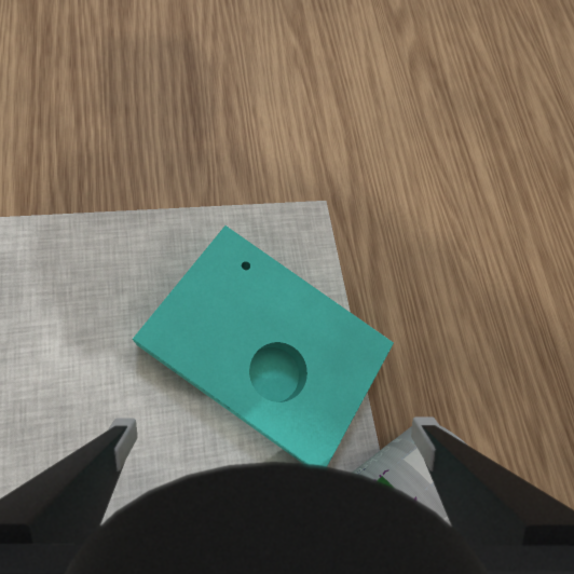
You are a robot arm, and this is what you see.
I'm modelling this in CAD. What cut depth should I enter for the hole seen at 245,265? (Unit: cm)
0.8
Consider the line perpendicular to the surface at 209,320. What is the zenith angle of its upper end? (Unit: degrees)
0
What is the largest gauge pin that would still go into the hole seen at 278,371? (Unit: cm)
2.8
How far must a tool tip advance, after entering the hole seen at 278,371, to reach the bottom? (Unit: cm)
1.6
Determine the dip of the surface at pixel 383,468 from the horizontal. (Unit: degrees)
69
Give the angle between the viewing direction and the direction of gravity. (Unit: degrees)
22
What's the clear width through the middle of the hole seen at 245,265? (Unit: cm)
0.5
